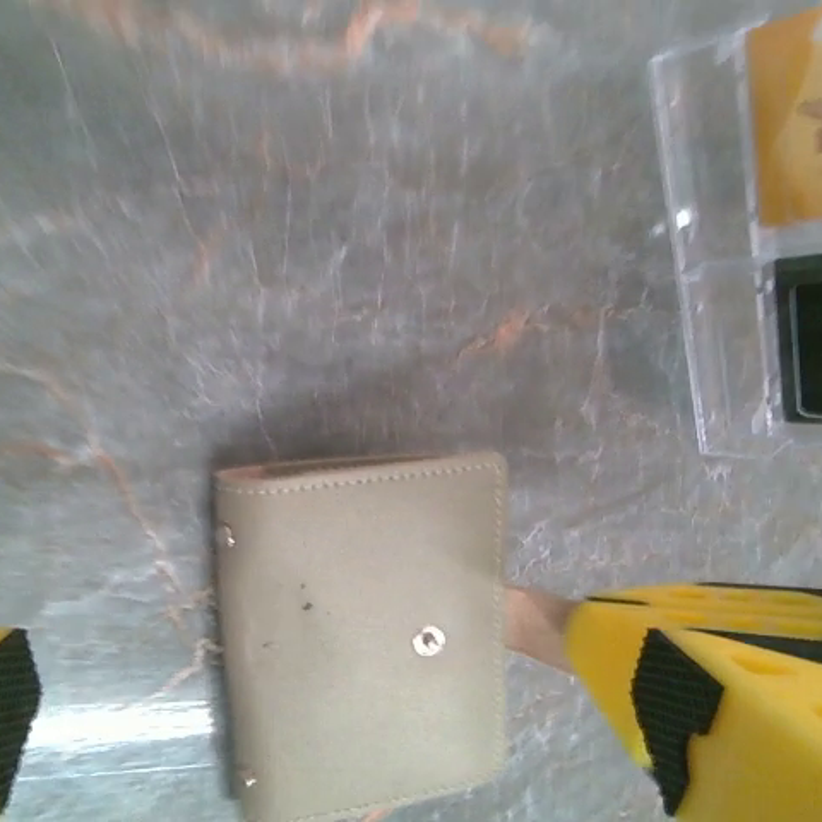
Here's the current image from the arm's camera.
**Question:** Going by the picture from the wrist, should the gripper shift up or shift down to point at the orange card at [814, 103]?
**Answer:** up

**Question:** What's the remaining forward stroke to the orange card at [814, 103] in cm?
**Answer:** 24.0

**Question:** Tell me the distance from the camera to the wallet at [360, 636]. (Unit: cm)
**Answer:** 18.8

**Question:** Is the orange card at [814, 103] sitting left or right of the fingertips?
**Answer:** right

**Question:** My fingers vs the wallet at [360, 636]: how far apart, left to right in cm? Positive means right.
**Answer:** +0.7

